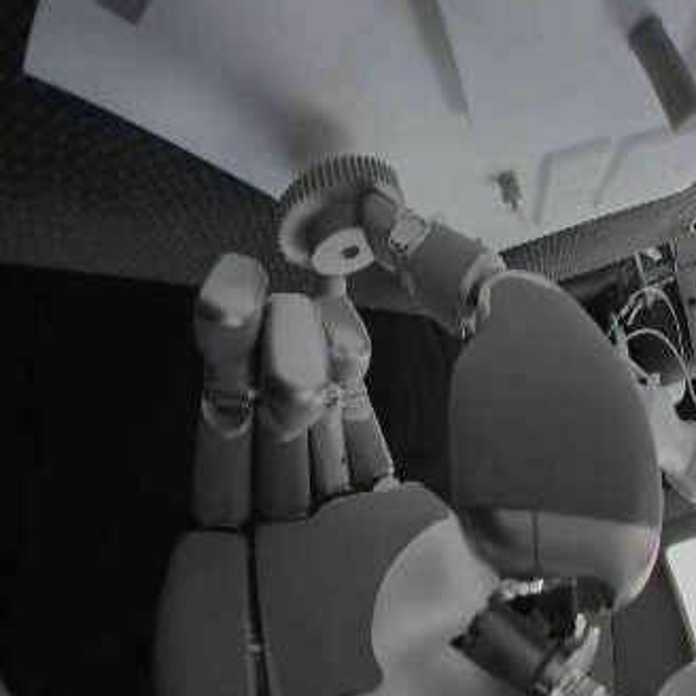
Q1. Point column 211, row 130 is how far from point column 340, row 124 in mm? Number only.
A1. 58

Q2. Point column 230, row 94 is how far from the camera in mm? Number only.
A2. 89

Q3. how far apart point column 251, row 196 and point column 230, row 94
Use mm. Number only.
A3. 66

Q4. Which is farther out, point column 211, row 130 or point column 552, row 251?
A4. point column 552, row 251

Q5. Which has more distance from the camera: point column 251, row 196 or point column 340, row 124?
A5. point column 251, row 196

